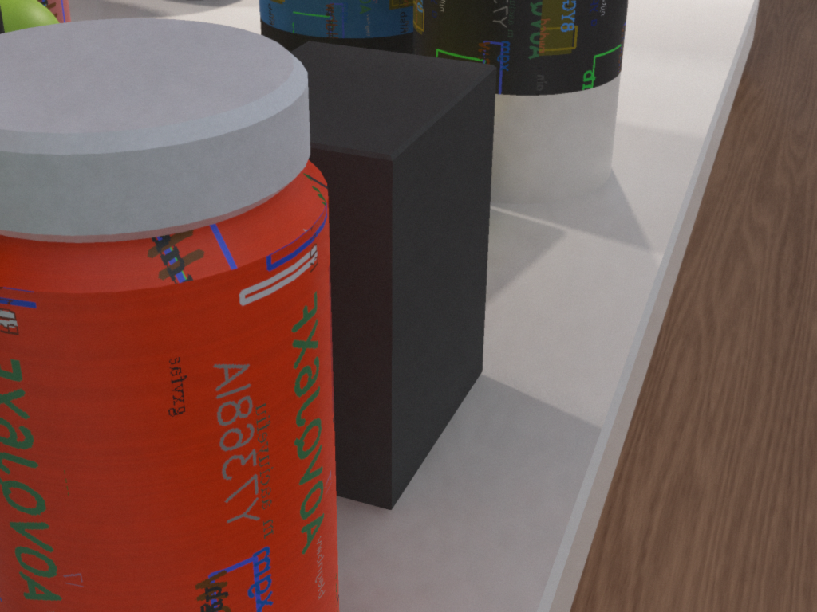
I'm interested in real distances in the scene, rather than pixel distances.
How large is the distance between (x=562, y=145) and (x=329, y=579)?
23.6 centimetres

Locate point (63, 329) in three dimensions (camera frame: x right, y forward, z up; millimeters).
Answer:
(-45, 152, -3)

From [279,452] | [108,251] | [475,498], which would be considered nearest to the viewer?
[108,251]

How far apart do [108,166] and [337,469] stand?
13.2 centimetres

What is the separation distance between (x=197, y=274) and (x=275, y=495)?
1.66 inches

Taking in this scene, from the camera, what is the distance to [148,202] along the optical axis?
147 millimetres

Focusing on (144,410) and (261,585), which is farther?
(261,585)

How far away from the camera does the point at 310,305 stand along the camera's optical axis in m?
0.17

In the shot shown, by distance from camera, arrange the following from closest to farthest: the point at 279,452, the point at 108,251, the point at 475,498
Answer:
the point at 108,251 < the point at 279,452 < the point at 475,498

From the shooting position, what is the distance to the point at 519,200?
41.1cm

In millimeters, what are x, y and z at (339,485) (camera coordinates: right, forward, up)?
(-16, 264, -41)

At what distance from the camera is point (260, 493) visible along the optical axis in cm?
17.5

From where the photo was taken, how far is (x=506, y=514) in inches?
10.31

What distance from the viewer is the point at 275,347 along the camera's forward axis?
0.17 metres

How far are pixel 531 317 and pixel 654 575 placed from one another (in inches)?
45.70

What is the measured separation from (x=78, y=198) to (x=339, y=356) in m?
0.11

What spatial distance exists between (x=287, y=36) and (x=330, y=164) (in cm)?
24.7

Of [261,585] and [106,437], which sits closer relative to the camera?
[106,437]

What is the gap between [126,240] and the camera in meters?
0.15

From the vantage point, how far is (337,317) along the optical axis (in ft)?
0.80

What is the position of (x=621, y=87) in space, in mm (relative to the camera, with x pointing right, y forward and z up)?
(96, 526, 99)

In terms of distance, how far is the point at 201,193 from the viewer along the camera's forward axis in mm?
150

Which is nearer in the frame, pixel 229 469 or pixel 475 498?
pixel 229 469
